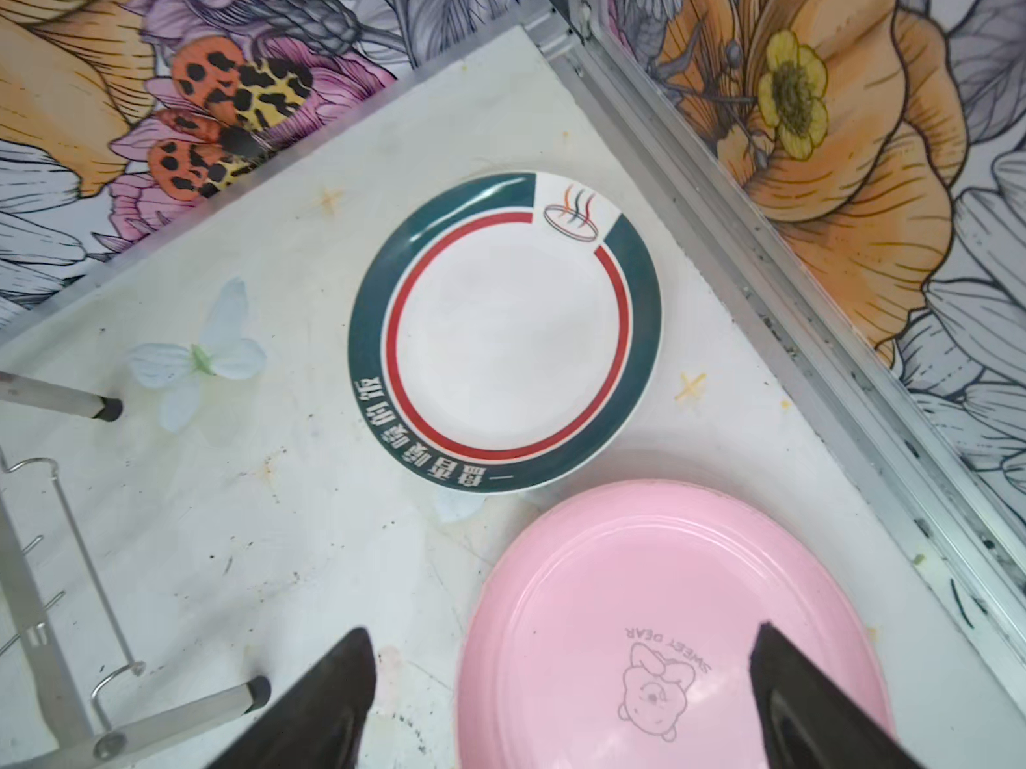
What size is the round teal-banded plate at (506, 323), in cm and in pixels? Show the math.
Real size ~ 20.3 cm
Edges: (431, 479), (579, 183)
Size in pixels = sqrt((579 - 431)**2 + (479 - 183)**2) = 331 px
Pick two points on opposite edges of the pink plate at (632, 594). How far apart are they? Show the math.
Real size ~ 19.3 cm
Edges: (471, 625), (861, 625)
Size in pixels = 861 - 471 = 390 px
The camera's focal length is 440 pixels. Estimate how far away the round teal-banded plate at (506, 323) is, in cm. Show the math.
Depth = focal length * real size / size in pixels = 440 * 20.3 / 331 = 27.0 cm
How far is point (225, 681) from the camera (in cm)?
26.6
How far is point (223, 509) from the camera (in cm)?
29.4
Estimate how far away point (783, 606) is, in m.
0.23
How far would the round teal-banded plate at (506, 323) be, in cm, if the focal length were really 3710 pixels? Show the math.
Depth = focal length * real size / size in pixels = 3710 * 20.3 / 331 = 227.5 cm
